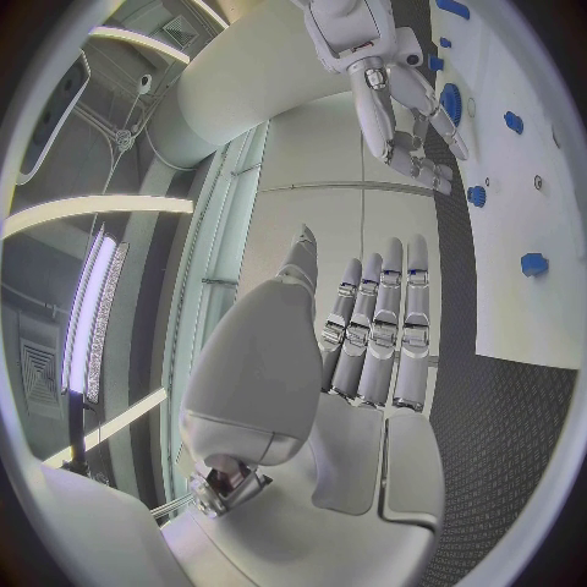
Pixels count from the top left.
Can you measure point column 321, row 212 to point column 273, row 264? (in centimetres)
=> 44.1cm
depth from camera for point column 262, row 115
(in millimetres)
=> 1199mm
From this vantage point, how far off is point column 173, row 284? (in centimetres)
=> 153.7cm
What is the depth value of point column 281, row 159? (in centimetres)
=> 124.4cm
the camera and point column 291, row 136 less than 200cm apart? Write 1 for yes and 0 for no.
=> 1
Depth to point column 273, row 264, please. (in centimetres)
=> 116.4cm
